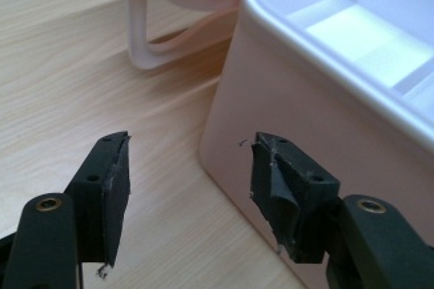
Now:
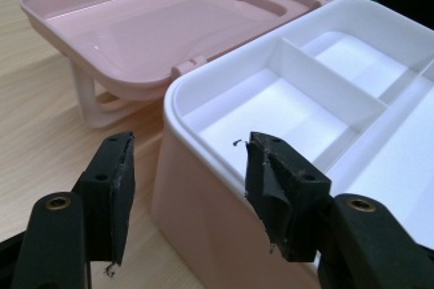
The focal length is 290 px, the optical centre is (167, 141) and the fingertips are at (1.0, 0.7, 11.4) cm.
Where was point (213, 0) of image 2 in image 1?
out of view
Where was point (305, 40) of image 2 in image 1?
out of view
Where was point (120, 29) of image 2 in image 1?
out of view
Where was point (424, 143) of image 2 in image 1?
out of view
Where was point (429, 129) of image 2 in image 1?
out of view
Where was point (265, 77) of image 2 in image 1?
[339, 3]
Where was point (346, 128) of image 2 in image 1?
out of view
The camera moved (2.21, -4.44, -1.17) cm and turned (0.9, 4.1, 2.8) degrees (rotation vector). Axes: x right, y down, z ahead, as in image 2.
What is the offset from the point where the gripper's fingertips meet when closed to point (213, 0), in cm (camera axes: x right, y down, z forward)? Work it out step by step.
Same point in image 1: out of view, so can't triangulate
Depth by eye ≈ 29.4 cm
Right of the camera = (x − centre x) × depth ÷ focal length = (213 − 167) × 29.4 ÷ 290 = 4.7 cm
Down from the camera = (y − centre y) × depth ÷ focal length = (0 − 141) × 29.4 ÷ 290 = -14.3 cm
Offset = (right, down, depth) − fingertips = (4.7, -14.3, 29.4) − (1.0, 0.7, 11.4) = (3.7, -15.0, 18.0) cm
Between the fingers? no
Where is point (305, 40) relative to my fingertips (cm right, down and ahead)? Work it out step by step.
Same point in image 1: out of view, so can't triangulate
Depth by eye ≈ 22.0 cm
Right of the camera = (x − centre x) × depth ÷ focal length = (305 − 167) × 22.0 ÷ 290 = 10.5 cm
Down from the camera = (y − centre y) × depth ÷ focal length = (40 − 141) × 22.0 ÷ 290 = -7.7 cm
Offset = (right, down, depth) − fingertips = (10.5, -7.7, 22.0) − (1.0, 0.7, 11.4) = (9.5, -8.4, 10.6) cm
Between the fingers? no
